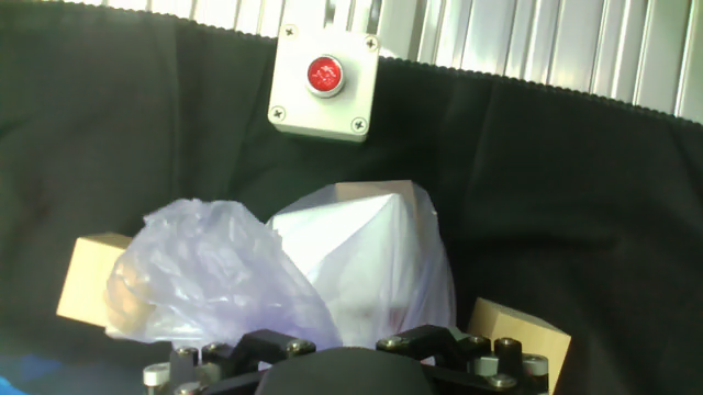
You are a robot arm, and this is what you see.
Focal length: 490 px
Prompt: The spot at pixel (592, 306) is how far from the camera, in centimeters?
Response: 40.2 cm

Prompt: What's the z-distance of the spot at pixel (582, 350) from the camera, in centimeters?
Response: 40.1 cm

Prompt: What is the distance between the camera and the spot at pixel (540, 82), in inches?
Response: 16.3 in

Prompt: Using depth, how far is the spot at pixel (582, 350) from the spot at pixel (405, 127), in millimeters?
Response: 229 mm

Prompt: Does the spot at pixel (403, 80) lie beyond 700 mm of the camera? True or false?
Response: False

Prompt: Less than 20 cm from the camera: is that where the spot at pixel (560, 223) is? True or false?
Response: False

